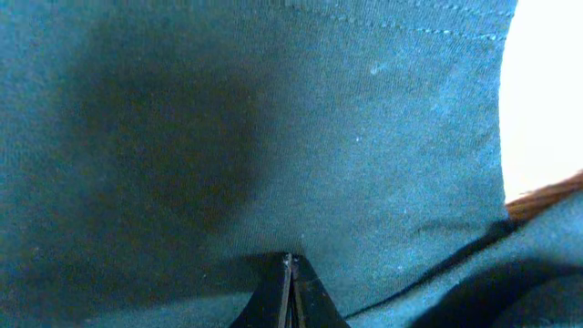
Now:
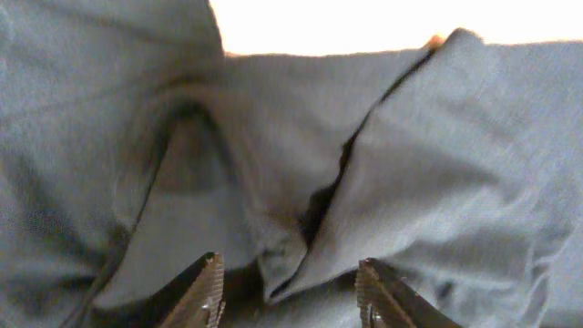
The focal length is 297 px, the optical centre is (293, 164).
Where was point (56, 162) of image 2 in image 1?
out of view
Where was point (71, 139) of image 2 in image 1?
out of view
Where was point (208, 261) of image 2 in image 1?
on the gripper
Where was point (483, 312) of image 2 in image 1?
out of view
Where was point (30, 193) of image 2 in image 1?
out of view
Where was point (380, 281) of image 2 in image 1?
on the gripper
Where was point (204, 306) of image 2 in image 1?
on the gripper
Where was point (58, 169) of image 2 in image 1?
out of view
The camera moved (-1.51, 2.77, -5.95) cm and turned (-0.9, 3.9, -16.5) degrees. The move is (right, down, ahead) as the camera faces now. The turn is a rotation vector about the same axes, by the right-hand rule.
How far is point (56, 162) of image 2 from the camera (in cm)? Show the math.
Same point in image 1: out of view, so can't triangulate
Estimated depth ≈ 13.4 cm
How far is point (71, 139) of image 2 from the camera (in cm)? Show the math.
Same point in image 1: out of view, so can't triangulate
Estimated depth ≈ 13.4 cm
